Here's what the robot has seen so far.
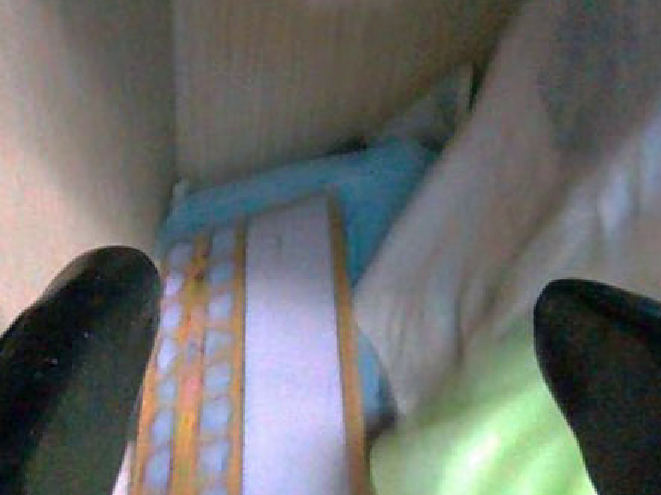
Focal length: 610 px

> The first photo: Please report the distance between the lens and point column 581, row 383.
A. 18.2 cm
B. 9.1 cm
B
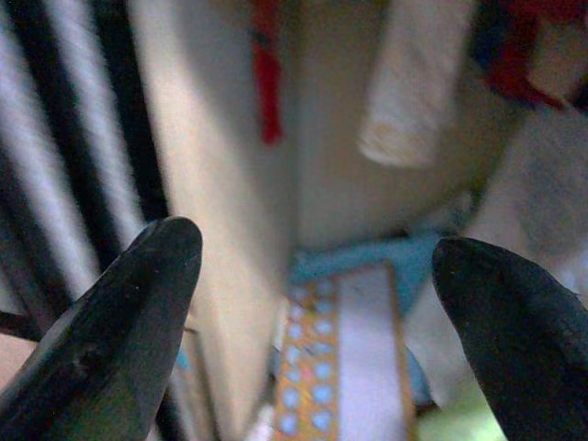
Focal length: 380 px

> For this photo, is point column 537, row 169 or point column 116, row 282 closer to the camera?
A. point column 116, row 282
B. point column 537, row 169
A
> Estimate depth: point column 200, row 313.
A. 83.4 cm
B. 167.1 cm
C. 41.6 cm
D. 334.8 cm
C
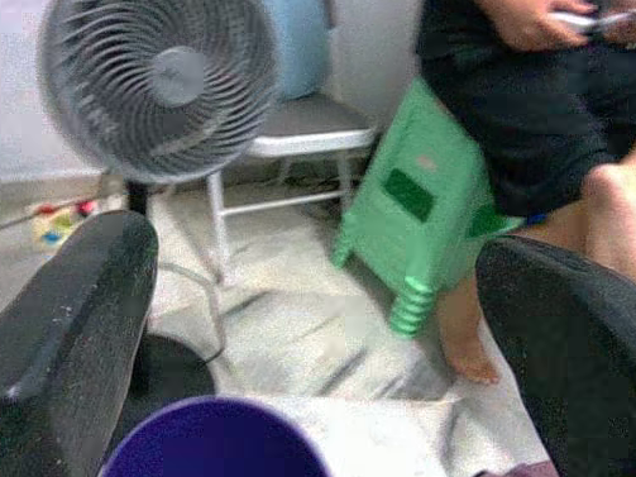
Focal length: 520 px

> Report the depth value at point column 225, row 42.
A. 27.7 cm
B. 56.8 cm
B
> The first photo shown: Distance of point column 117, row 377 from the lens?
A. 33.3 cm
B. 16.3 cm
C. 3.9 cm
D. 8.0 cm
D
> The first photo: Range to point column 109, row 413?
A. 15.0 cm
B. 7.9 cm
B
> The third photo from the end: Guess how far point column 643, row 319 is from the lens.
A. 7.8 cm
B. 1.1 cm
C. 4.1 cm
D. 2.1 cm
A
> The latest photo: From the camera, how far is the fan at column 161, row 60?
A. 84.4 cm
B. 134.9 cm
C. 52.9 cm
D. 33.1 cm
C
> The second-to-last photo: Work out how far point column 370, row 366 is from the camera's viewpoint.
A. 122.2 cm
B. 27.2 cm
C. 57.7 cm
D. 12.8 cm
C
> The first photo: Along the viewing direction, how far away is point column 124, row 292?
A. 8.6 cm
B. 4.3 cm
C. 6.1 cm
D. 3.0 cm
A
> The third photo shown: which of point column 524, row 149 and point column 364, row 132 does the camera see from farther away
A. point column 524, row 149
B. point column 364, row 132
B
